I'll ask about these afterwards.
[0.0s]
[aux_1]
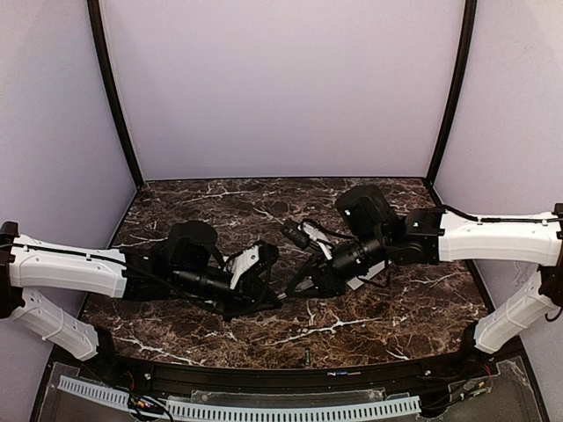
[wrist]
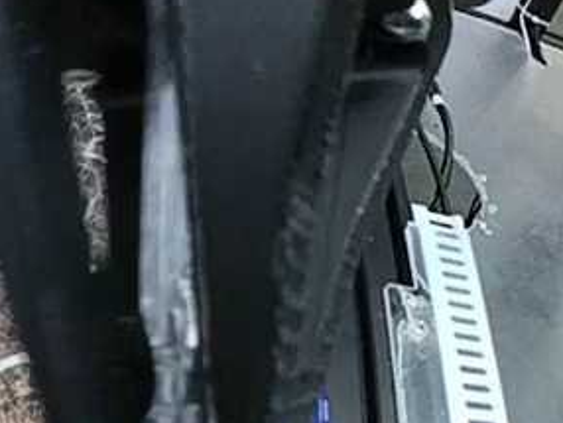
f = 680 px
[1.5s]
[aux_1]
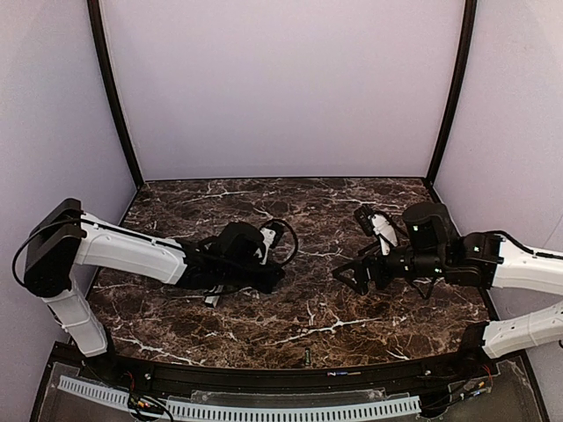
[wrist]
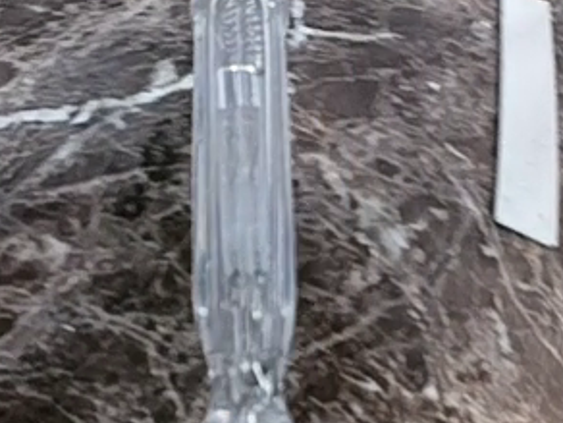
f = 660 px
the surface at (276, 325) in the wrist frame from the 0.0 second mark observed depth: 64 millimeters.
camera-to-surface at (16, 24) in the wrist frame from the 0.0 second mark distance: 62 millimeters.
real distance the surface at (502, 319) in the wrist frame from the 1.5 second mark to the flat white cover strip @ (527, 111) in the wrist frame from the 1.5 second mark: 100 millimeters.
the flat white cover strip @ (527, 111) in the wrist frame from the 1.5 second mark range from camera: 272 millimeters.
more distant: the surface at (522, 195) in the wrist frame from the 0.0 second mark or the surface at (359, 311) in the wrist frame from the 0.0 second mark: The surface at (522, 195) in the wrist frame from the 0.0 second mark.
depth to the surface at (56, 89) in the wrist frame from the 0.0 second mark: 66 millimeters.
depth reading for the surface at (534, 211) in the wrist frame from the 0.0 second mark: 480 millimeters.
